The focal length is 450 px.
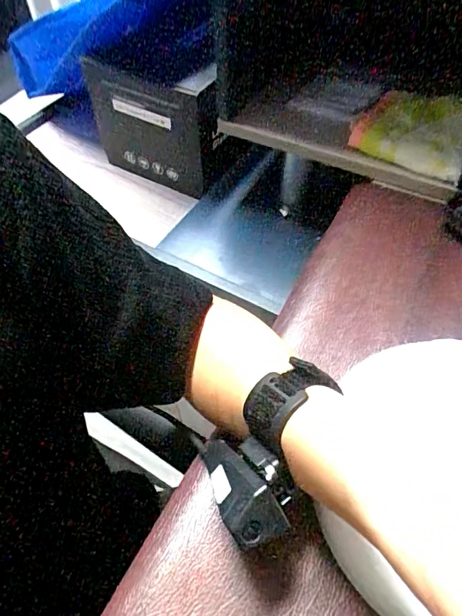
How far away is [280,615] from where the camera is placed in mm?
271

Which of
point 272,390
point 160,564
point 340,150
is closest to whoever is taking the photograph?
point 272,390

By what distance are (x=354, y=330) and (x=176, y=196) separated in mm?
430

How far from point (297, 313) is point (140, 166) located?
1.530ft

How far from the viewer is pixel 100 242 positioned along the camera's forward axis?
0.302 meters

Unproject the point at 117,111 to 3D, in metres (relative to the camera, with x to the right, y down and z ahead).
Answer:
(-0.177, -0.305, 0.692)

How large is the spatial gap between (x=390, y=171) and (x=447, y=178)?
6.5 centimetres

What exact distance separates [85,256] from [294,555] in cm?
24.5

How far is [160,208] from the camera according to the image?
0.725 meters

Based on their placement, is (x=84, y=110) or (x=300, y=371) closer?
(x=300, y=371)

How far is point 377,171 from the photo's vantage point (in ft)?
1.771

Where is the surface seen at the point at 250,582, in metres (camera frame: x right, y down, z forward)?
(0.012, 0.174, 0.283)

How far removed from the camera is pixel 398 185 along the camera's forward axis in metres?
0.527

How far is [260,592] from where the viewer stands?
279 millimetres

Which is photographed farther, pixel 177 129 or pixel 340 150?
pixel 177 129

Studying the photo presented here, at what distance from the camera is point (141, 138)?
706 mm

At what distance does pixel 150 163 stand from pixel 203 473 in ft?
1.811

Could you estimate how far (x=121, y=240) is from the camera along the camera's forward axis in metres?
0.299

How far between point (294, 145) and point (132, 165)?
321mm

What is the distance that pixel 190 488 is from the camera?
31.7 centimetres

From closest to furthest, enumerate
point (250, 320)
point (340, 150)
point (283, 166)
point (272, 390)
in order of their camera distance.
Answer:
point (272, 390) → point (250, 320) → point (340, 150) → point (283, 166)

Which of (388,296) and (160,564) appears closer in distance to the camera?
(160,564)

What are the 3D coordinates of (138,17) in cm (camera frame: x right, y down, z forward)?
(-14.0, -44.2, 67.8)
